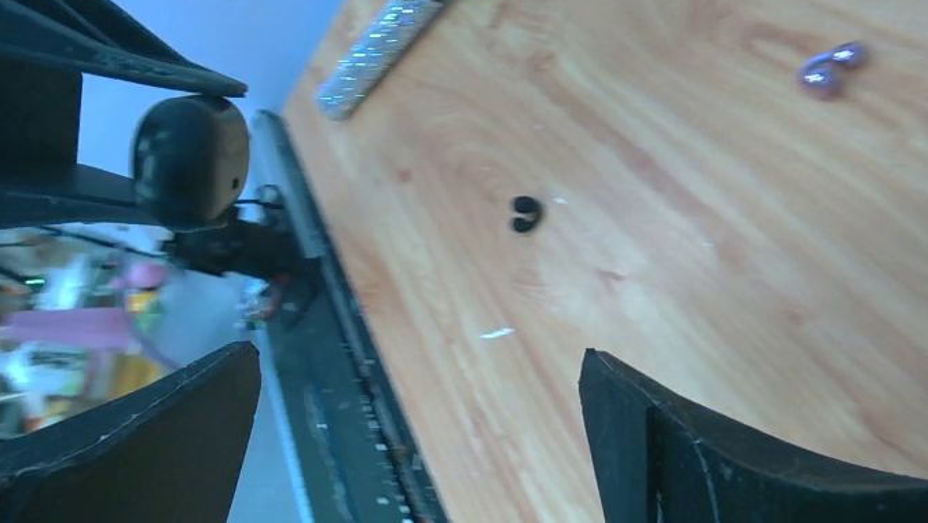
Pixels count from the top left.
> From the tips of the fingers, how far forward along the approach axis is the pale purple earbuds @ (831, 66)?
Roughly 20 cm.
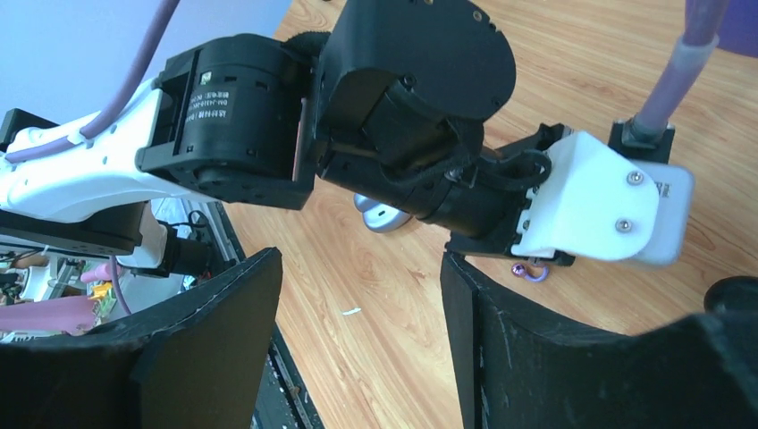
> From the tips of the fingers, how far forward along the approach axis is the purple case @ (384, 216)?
Roughly 18 cm.
